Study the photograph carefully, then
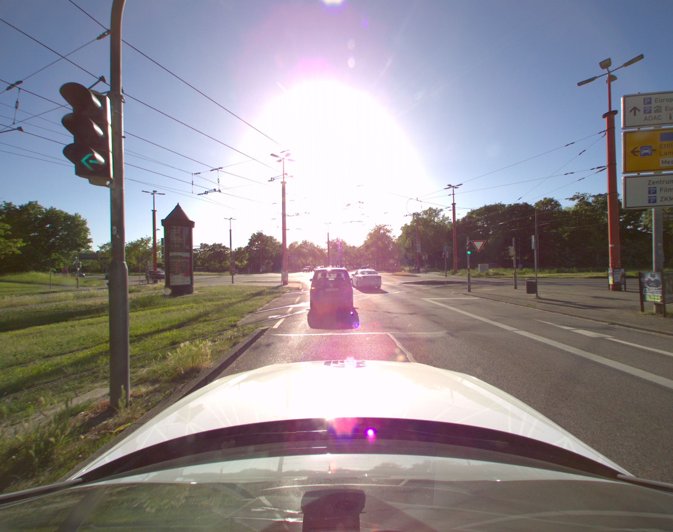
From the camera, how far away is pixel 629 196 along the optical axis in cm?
729

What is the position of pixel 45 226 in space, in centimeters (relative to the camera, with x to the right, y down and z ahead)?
(-4891, -618, 4157)

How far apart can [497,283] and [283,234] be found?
19.9m

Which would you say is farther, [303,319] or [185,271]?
[185,271]

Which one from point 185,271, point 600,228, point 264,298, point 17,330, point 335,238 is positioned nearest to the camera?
point 17,330

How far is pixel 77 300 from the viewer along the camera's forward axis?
13241mm

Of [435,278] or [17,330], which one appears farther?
[435,278]

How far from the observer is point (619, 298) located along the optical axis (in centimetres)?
1134

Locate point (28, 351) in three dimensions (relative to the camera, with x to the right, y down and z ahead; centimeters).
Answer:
(-599, 164, 483)

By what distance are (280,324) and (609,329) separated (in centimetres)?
836

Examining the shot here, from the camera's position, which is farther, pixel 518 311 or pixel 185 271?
pixel 185 271

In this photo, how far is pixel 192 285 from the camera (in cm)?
1515

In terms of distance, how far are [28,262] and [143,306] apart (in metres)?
47.3

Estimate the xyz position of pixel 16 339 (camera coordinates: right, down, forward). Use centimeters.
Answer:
(-734, 168, 569)

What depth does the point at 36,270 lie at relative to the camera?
38.7 metres

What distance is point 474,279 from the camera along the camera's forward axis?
26.2 m

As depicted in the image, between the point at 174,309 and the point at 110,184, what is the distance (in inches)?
341

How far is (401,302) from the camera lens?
457 inches

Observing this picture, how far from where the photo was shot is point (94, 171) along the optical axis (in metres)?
2.51

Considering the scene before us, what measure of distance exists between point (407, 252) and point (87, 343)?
2827 inches

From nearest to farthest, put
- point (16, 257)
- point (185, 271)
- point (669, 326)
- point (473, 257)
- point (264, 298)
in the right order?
point (669, 326) → point (264, 298) → point (185, 271) → point (16, 257) → point (473, 257)

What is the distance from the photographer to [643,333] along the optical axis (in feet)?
19.0

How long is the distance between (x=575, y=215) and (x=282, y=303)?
6229 cm
